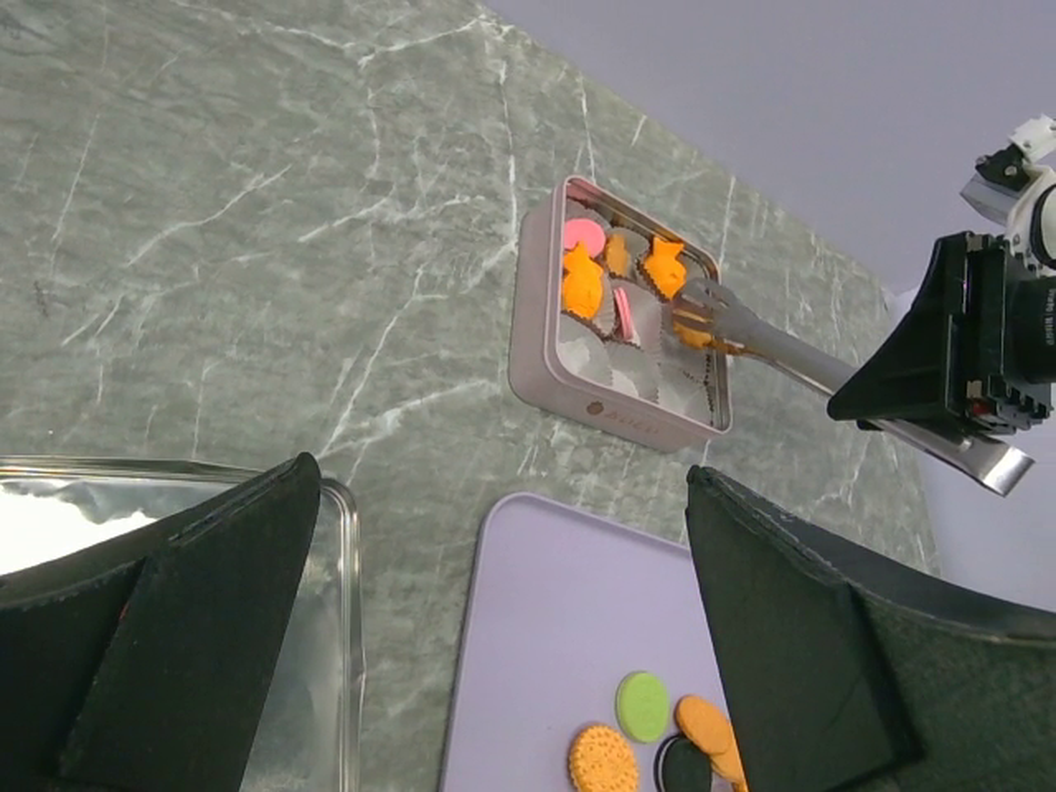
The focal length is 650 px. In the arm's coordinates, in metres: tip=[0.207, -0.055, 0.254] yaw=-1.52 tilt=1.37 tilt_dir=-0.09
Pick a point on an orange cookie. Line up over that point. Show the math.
Orange cookie: at (603, 766)
Spot straight below the gripper: (240, 597)
Gap right in the picture: about 0.224 m
Gap up in the picture: about -0.081 m
Picture right, in the arm's axes = (cos(yaw), sin(yaw)) = (cos(-1.52), sin(-1.52)) = (0.051, -0.999)
Picture up, in the arm's axes = (-sin(yaw), cos(yaw)) = (0.999, 0.051)
Move = gap right * picture right + gap up * picture up = 0.224 * (0.051, -0.999) + (-0.081) * (0.999, 0.051) = (-0.069, -0.228) m
New position = tip + move = (0.207, -0.055) + (-0.069, -0.228) = (0.138, -0.283) m
Length of the move = sqrt((-0.069)^2 + (-0.228)^2) = 0.238 m
Lined up to begin with (within 0.02 m)? 0.238 >= 0.02, so no
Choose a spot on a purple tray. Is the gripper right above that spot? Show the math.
Purple tray: at (584, 601)
Spot straight below the gripper: (240, 597)
Gap right in the picture: about 0.224 m
Gap up in the picture: about 0.020 m
Picture right, in the arm's axes = (cos(yaw), sin(yaw)) = (cos(-1.52), sin(-1.52)) = (0.051, -0.999)
Picture up, in the arm's axes = (-sin(yaw), cos(yaw)) = (0.999, 0.051)
Move = gap right * picture right + gap up * picture up = 0.224 * (0.051, -0.999) + 0.020 * (0.999, 0.051) = (0.031, -0.223) m
New position = tip + move = (0.207, -0.055) + (0.031, -0.223) = (0.238, -0.278) m
Length of the move = sqrt(0.031^2 + (-0.223)^2) = 0.225 m
Lined up (within 0.02 m)? 0.225 >= 0.02, so no
